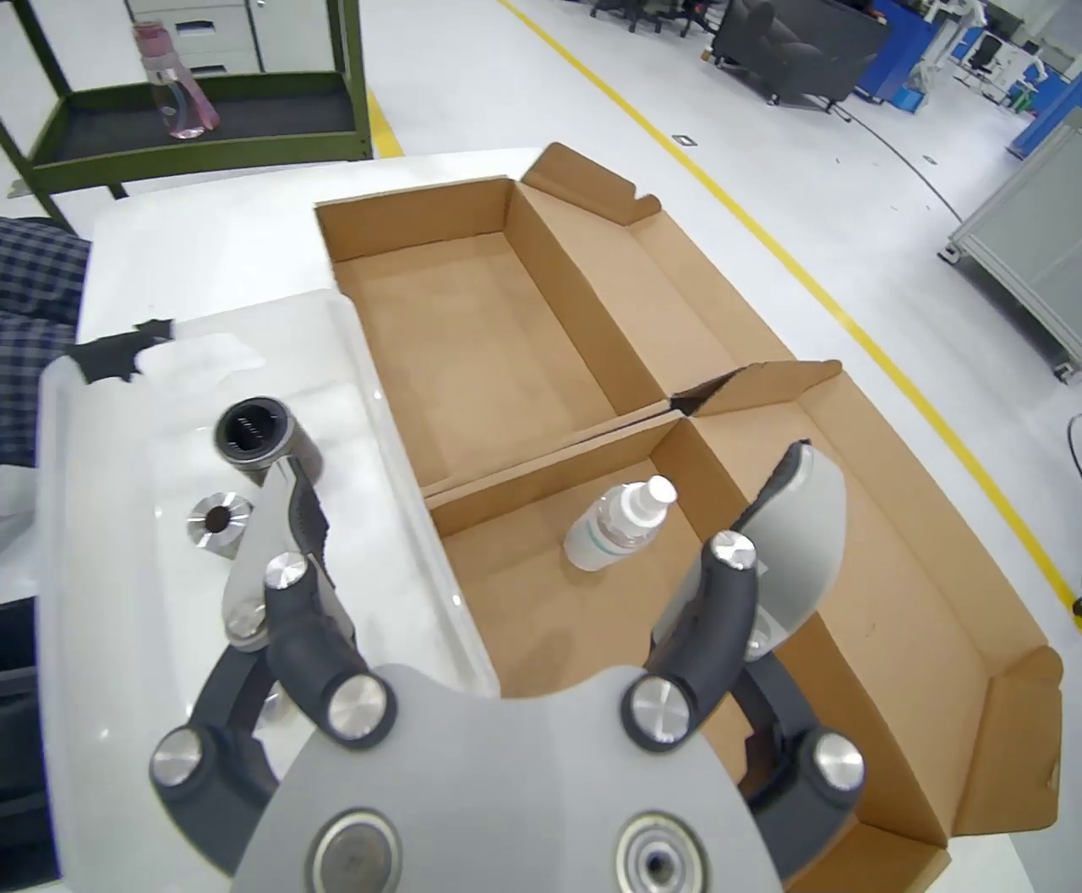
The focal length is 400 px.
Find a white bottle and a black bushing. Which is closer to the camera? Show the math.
White bottle: at (614, 524), depth ≈ 22.8 cm
Black bushing: at (252, 435), depth ≈ 27.7 cm
Depths: 22.8 < 27.7
Closer: white bottle
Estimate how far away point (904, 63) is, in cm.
256.9
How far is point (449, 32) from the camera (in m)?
2.275
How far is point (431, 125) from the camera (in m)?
1.699
